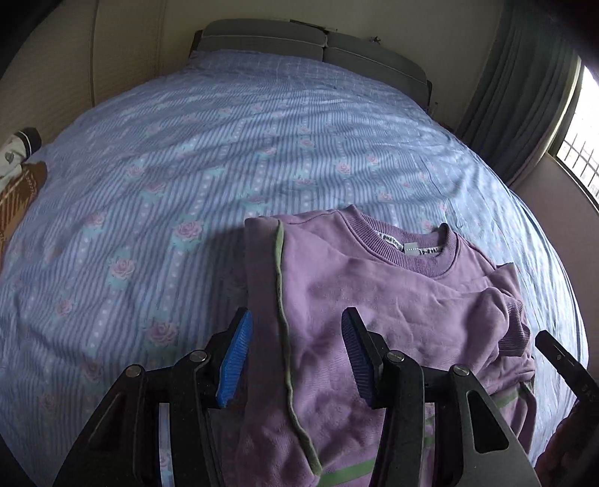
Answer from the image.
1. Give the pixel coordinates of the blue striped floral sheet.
(225, 150)
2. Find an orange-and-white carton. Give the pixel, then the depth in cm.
not in view
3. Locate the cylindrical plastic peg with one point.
not in frame
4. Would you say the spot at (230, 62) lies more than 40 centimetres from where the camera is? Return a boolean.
true
